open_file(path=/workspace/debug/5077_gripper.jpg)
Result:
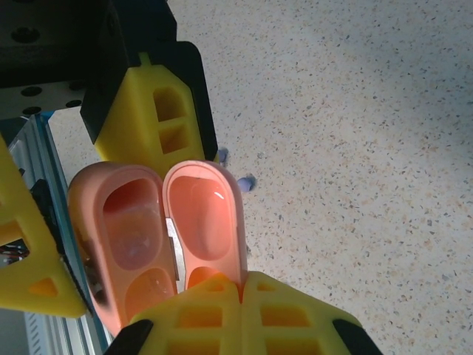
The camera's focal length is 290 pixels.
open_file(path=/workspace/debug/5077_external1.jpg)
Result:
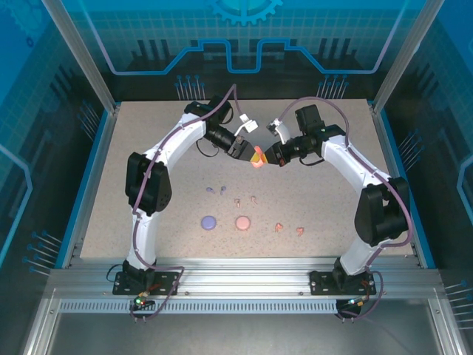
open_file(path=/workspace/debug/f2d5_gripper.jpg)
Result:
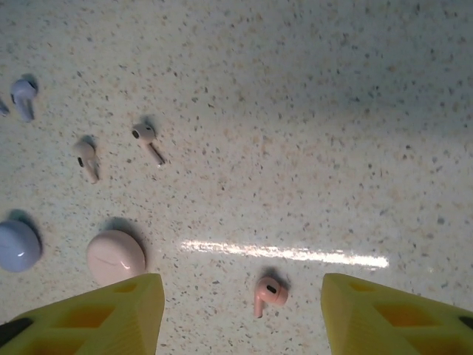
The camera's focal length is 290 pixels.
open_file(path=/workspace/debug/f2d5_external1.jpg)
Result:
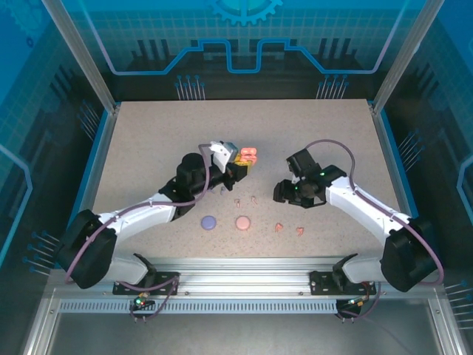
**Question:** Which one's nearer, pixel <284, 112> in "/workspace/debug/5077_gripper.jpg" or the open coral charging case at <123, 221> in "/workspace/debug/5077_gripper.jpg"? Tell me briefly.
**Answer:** Should be the open coral charging case at <123, 221> in "/workspace/debug/5077_gripper.jpg".

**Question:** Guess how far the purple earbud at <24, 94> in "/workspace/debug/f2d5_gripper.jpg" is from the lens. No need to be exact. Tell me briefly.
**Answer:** Roughly 23 cm from the viewpoint.

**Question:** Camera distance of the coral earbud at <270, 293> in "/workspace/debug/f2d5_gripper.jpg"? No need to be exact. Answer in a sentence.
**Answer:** I'd say 19 cm.

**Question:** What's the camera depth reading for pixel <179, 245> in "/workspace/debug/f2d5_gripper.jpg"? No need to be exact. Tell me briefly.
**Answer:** 22 cm or so.

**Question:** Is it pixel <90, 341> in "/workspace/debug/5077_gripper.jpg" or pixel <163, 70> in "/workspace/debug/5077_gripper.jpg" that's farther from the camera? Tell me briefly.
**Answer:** Farther: pixel <90, 341> in "/workspace/debug/5077_gripper.jpg"

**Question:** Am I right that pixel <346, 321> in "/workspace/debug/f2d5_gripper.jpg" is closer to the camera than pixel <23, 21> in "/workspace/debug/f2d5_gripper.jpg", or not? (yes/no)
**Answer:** yes

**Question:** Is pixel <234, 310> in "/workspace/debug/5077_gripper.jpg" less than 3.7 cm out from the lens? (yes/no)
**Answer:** no

